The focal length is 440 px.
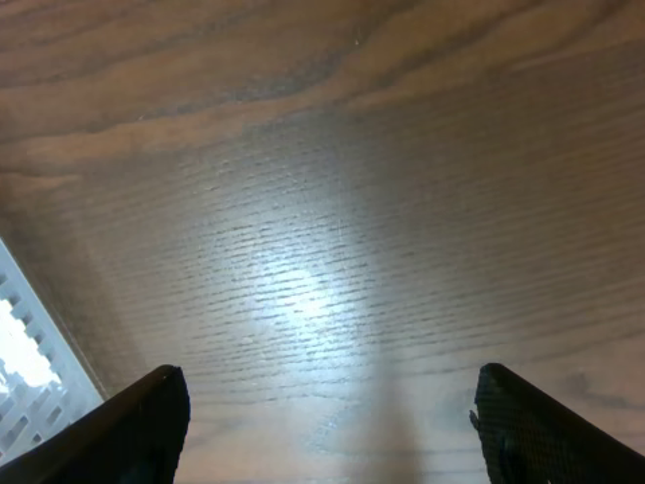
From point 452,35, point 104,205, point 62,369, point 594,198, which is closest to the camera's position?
point 452,35

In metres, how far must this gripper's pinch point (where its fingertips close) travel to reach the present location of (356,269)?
0.145

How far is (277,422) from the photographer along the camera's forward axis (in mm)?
292

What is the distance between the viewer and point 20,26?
0.196 meters

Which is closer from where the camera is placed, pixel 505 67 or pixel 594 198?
pixel 505 67

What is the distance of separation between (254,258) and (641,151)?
196 mm

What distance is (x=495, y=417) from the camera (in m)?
0.085

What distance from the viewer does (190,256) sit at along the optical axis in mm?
242

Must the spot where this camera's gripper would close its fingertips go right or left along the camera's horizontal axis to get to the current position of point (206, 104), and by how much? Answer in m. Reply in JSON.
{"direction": "left", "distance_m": 0.055}

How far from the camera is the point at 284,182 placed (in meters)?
0.219

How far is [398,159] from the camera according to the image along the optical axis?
210 mm

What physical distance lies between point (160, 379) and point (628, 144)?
219 millimetres

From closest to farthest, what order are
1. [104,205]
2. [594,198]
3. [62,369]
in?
[594,198]
[104,205]
[62,369]

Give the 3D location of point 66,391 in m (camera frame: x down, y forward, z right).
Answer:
(0.091, 0.263, -0.155)

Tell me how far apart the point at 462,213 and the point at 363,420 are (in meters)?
0.153

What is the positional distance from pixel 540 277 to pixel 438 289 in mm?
54

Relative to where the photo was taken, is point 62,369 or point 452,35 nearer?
point 452,35

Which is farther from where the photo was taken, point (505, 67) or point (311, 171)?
point (311, 171)

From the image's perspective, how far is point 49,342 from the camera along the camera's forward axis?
25.9 cm

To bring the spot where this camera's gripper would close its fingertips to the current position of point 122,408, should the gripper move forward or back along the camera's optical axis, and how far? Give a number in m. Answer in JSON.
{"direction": "back", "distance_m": 0.024}

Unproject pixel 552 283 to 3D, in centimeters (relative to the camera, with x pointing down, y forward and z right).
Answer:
(2.2, 23.2, 12.3)

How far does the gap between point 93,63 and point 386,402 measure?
248mm

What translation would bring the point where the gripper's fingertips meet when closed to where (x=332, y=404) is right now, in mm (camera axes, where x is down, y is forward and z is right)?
(70, 186, 6)

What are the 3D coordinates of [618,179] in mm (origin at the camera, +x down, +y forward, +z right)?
(-30, 205, 141)

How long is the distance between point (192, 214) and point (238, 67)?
0.079 meters

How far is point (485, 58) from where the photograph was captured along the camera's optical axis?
18.8 centimetres

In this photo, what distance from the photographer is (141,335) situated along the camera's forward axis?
0.883 feet
